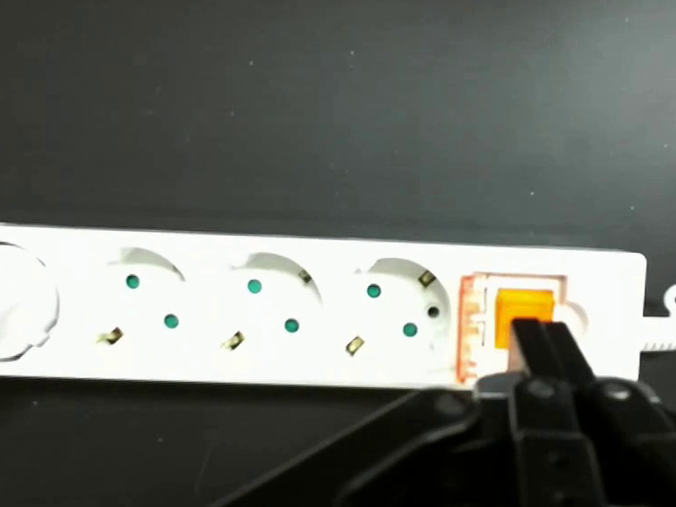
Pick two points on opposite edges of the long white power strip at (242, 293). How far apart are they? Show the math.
Physical size ≈ 5.1 cm
Edge pixels: (239, 382), (245, 237)
Apparent size = √((245 - 239)² + (382 - 237)²) = 145 px
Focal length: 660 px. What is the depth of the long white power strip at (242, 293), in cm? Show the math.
Distance from the camera = focal length × physical size / apparent size = 660 × 5.1 / 145 = 23.2 cm
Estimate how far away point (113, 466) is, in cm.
25.7
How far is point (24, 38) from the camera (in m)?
0.24
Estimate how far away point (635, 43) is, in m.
0.25
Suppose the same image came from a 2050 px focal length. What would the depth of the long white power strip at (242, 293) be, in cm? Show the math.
Distance from the camera = focal length × physical size / apparent size = 2050 × 5.1 / 145 = 72.1 cm
